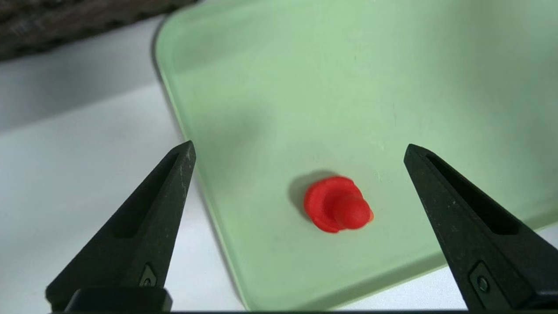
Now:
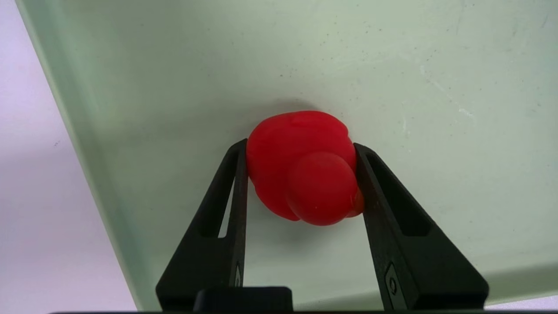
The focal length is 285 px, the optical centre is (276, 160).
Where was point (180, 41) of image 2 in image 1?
[262, 146]
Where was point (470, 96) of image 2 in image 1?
hidden
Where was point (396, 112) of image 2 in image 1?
[373, 169]
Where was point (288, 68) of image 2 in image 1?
[317, 154]
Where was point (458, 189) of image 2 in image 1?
[412, 205]
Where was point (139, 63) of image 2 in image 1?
[241, 159]
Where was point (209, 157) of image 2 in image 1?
[279, 204]
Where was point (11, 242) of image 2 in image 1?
hidden
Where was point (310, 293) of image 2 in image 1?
[343, 280]
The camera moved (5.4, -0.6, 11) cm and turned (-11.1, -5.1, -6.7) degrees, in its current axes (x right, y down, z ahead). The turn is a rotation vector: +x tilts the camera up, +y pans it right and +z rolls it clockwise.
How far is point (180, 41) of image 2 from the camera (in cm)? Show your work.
Match in image 1: (262, 146)
Lens distortion: small
Corrected for the turn = (262, 146) rotated by (11.1, 5.1, 6.7) degrees = (292, 89)
Parallax in x = 292 − 180 = 112 px
Pixels from centre = 292 − 276 = 16 px
Depth = (focal length × move right − pixels from centre × move ahead) / parallax = (285 × 5.4 − 16 × 11) / 112 = (1539 − 176) / 112 = 1363 / 112 = 12.2 cm
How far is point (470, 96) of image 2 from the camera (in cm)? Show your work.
Match in image 1: hidden, so can't triangulate
Estimated depth ≈ 12.3 cm
